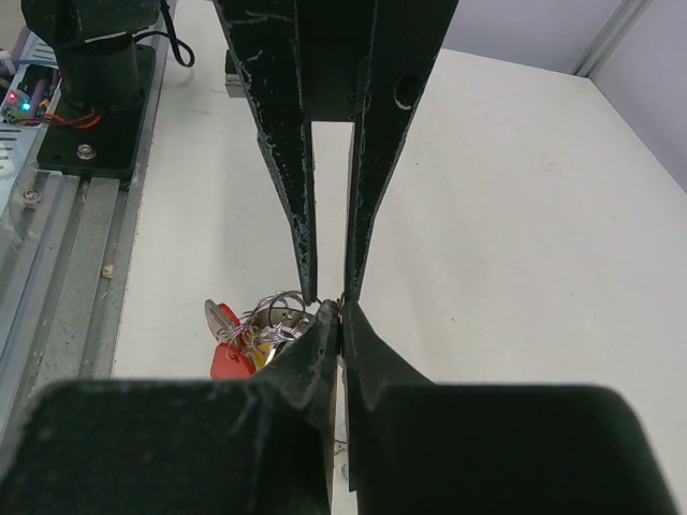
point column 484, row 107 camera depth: 58.3 centimeters
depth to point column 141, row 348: 27.1 centimeters
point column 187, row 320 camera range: 29.0 centimeters
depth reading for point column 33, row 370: 25.0 centimeters
